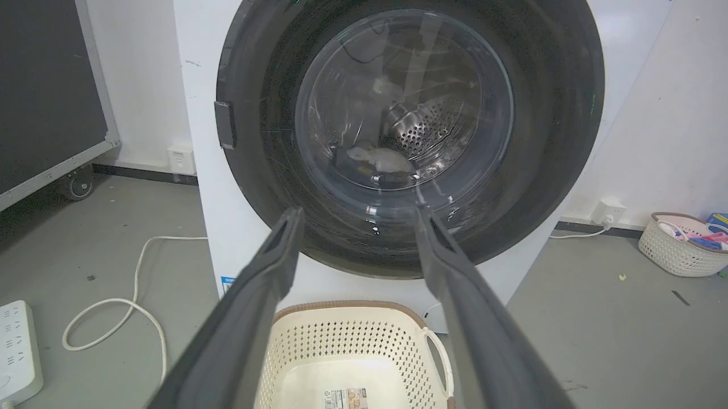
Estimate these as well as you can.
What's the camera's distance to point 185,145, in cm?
Point 185,145 sits about 100.4cm away.
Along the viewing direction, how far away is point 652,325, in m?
It's roughly 0.759m from the lens.
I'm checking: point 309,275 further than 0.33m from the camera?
yes
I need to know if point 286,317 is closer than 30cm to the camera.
no
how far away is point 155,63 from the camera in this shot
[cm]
The depth is 86.2cm.
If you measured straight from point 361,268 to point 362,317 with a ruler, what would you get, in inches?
Around 5.5in, point to point.
